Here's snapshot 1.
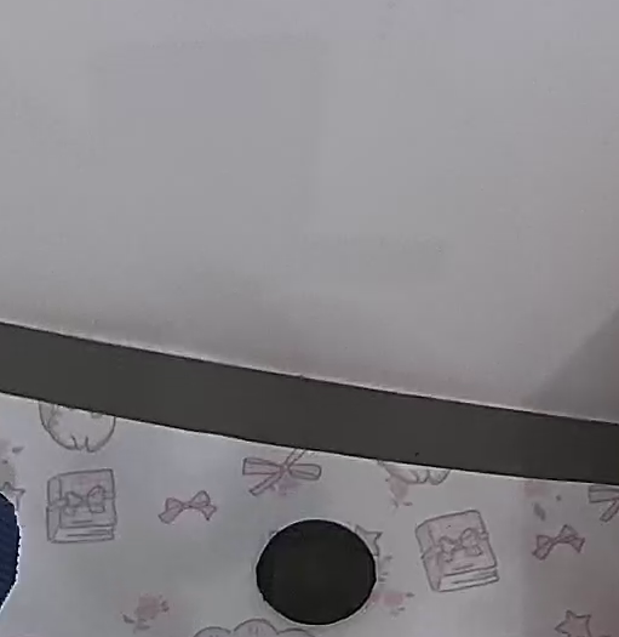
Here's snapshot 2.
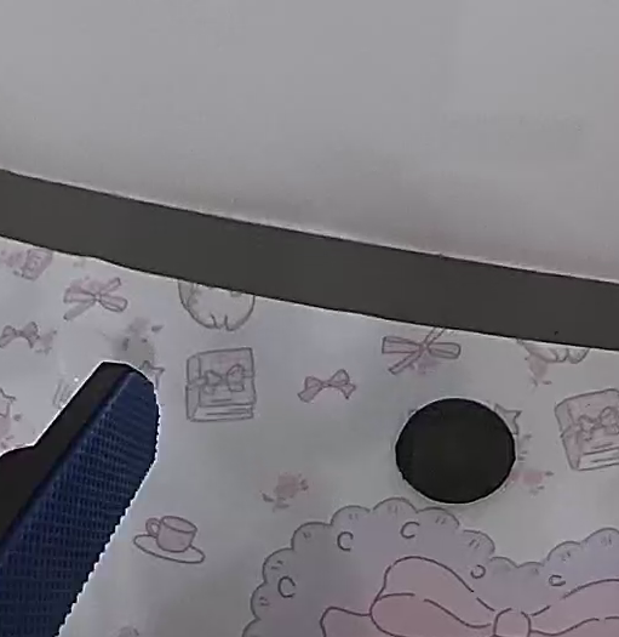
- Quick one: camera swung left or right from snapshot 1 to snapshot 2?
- Left.
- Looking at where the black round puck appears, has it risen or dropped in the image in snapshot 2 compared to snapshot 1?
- Risen.
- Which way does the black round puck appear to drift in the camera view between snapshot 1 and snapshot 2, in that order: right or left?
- Right.
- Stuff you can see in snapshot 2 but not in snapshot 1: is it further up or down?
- Down.
